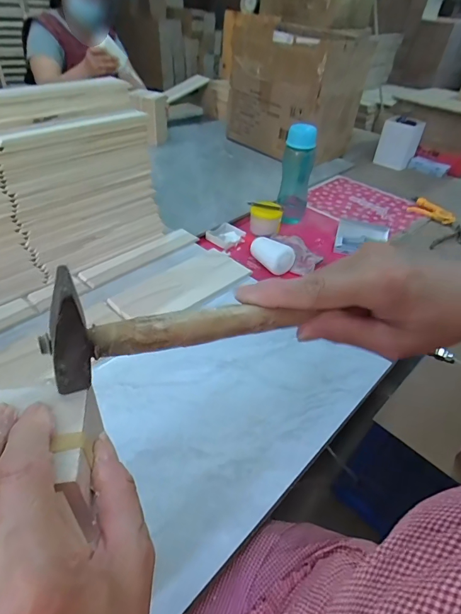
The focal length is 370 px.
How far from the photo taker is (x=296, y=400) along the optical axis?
1.772ft

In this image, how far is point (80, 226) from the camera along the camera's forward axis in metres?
0.688

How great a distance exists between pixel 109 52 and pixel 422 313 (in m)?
1.295

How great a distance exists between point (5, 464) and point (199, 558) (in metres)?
0.328

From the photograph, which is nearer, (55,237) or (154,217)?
(55,237)

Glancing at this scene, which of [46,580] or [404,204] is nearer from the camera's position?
[46,580]

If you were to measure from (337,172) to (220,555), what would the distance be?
1175 millimetres

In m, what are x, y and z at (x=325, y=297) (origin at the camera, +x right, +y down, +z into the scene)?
(0.056, -0.005, 0.214)

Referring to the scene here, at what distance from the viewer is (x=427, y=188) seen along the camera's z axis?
119.3cm

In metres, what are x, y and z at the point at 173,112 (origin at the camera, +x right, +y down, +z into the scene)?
(-0.320, -1.095, 2.060)

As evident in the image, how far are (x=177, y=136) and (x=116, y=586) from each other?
1478mm

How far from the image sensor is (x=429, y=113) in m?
1.283

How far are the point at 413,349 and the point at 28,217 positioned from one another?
0.622 metres

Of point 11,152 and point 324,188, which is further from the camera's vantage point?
point 324,188

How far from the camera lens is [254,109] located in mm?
1281

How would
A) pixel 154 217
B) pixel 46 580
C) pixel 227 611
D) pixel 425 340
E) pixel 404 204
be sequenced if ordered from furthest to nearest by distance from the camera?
1. pixel 404 204
2. pixel 154 217
3. pixel 227 611
4. pixel 425 340
5. pixel 46 580

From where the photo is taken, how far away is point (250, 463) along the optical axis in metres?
0.464

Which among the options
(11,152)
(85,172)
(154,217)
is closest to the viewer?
(11,152)

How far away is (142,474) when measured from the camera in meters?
0.456

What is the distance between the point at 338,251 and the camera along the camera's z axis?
2.909ft

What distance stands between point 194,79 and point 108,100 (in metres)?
1.085

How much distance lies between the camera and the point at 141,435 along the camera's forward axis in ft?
1.578

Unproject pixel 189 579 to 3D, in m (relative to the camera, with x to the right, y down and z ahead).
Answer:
(-0.042, 0.279, 0.376)
